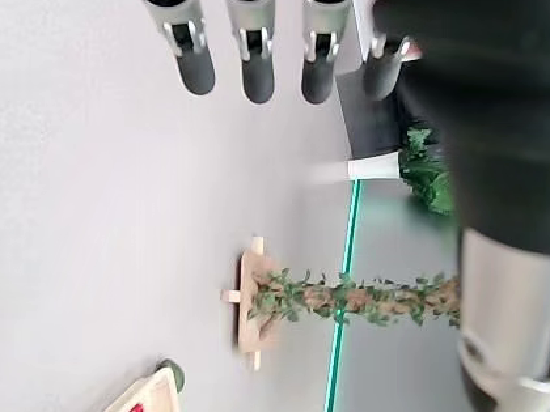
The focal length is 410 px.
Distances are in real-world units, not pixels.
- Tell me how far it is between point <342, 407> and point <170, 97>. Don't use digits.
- Ninety-six centimetres
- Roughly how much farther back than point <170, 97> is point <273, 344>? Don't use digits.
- Twenty-four centimetres
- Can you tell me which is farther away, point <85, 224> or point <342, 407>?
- Point <342, 407>
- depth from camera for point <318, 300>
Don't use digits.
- Eighty-eight centimetres
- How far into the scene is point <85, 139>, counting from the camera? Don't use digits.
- Fifty-seven centimetres
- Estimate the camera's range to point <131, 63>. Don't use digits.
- Sixty-seven centimetres
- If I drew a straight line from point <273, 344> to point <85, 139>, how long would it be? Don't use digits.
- Sixty-five centimetres
